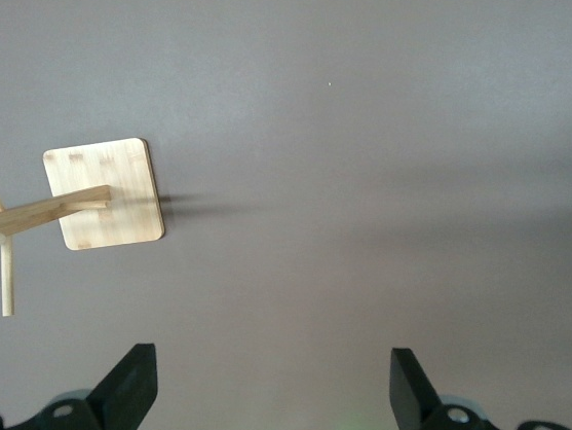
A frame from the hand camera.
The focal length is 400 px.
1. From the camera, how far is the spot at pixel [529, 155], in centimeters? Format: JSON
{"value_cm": 59.2}
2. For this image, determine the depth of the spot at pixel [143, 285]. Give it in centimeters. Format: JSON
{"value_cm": 66.3}
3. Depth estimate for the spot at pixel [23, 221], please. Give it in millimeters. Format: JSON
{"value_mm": 421}
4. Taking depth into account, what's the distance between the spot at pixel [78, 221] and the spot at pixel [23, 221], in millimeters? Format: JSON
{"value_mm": 220}
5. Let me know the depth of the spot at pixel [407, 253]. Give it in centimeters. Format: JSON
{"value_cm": 63.1}
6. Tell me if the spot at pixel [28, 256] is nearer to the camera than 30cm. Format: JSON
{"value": false}
